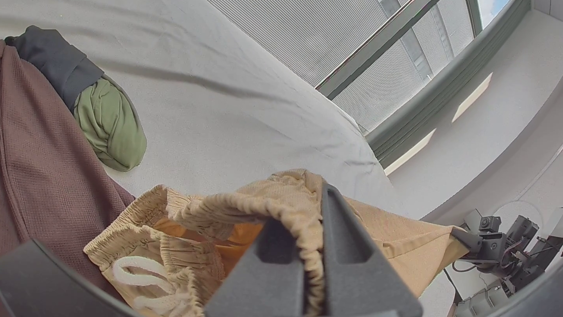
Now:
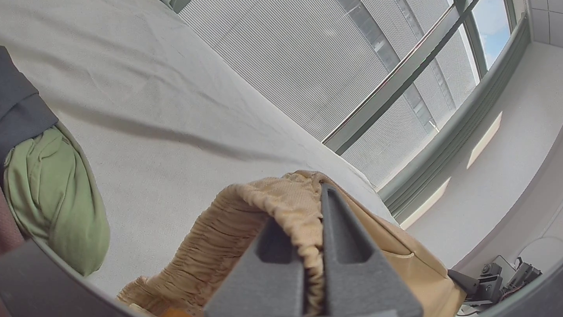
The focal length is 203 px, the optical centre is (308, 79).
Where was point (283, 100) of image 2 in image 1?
[280, 46]
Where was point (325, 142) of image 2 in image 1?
[318, 87]
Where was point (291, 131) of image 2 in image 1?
[285, 74]
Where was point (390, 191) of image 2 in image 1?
[377, 135]
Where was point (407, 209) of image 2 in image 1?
[392, 154]
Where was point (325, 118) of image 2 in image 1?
[320, 62]
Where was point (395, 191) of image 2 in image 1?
[382, 136]
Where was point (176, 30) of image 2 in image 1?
out of view
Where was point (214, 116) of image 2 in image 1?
[215, 61]
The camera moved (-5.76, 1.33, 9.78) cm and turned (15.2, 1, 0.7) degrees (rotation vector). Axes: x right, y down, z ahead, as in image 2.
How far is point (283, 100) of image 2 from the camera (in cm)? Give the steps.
Same point in image 1: (280, 46)
Lens distortion: small
With the camera's turn undone = (280, 46) rotated by (-15.2, -1, -0.7) degrees = (277, 101)
Shift in x = 277 - 283 = -6 px, too small to triangulate
Depth ≈ 127.1 cm
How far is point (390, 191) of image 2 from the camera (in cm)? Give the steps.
Same point in image 1: (377, 135)
Lens distortion: too large to triangulate
Depth ≈ 156.3 cm
